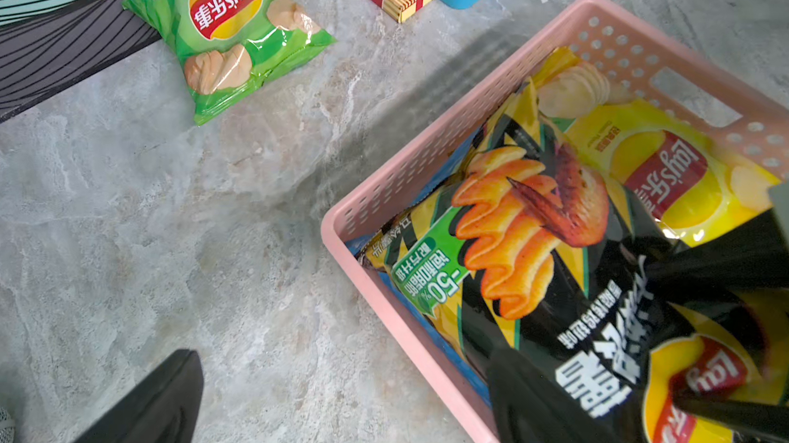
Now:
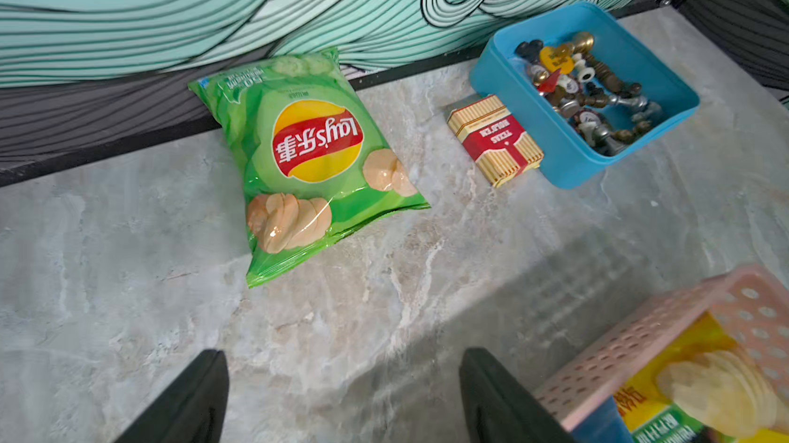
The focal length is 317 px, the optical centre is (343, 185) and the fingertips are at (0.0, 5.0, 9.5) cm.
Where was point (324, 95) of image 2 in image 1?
out of view
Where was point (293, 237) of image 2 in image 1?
[223, 79]
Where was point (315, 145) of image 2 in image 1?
[226, 7]
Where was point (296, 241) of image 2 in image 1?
[226, 83]
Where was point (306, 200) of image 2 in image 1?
[228, 51]
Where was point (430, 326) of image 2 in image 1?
[356, 134]
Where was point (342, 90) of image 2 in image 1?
out of view
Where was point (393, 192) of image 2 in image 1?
[298, 31]
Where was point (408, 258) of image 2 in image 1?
[333, 92]
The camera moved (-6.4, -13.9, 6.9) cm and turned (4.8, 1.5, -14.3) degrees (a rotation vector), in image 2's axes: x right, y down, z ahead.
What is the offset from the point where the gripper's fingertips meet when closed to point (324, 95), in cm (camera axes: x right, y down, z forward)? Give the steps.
In image 1: out of view, so can't triangulate
Depth by eye: about 29.5 cm
Right of the camera: about -1.8 cm
Down from the camera: about -7.9 cm
From the fingertips = (right, down, depth) - fingertips = (-1.8, -7.9, 29.5) - (0.0, 5.0, 9.5) = (-1.8, -12.9, 20.0) cm
Between the fingers? no
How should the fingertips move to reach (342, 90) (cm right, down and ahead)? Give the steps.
In image 1: out of view, so can't triangulate
Depth by eye: about 30.7 cm
Right of the camera: about -0.1 cm
Down from the camera: about -8.6 cm
From the fingertips = (right, down, depth) - fingertips = (-0.1, -8.6, 30.7) - (0.0, 5.0, 9.5) = (-0.1, -13.6, 21.2) cm
Between the fingers? no
